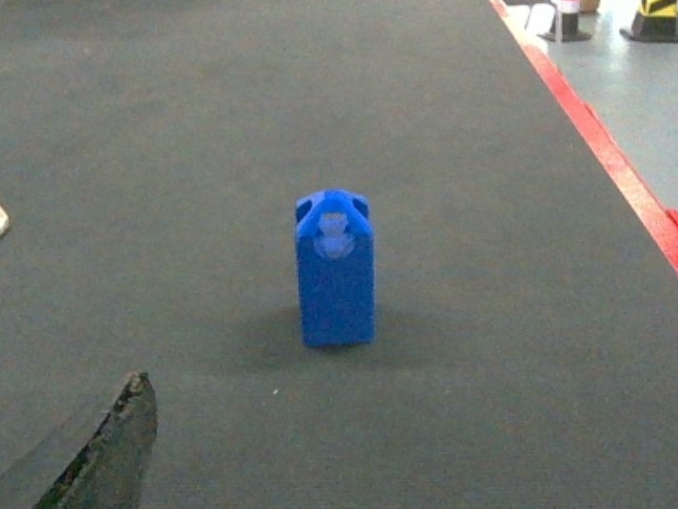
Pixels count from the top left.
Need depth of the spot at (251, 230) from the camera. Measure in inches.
22.3 inches

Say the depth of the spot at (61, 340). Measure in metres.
0.451 metres

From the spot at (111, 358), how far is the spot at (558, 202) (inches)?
15.4 inches

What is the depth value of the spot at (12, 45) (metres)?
1.072 metres

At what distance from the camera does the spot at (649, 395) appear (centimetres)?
39.3 centimetres

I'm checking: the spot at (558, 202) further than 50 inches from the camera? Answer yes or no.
no

